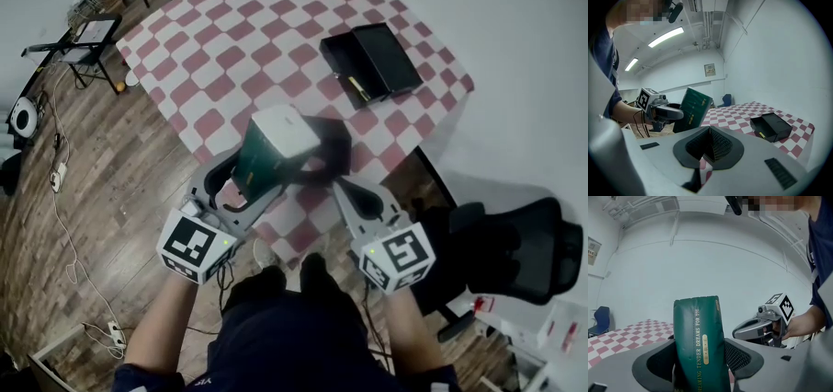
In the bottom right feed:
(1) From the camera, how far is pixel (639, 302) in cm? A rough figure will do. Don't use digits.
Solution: Eighty-four centimetres
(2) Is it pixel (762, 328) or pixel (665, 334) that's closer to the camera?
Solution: Pixel (762, 328)
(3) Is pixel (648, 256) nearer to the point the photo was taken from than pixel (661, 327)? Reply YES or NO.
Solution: NO
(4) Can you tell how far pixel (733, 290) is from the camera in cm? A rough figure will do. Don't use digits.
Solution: One hundred eight centimetres
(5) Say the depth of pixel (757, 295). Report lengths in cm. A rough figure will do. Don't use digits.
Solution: One hundred fourteen centimetres
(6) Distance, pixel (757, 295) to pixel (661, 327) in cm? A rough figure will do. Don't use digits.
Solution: One hundred fifty-one centimetres
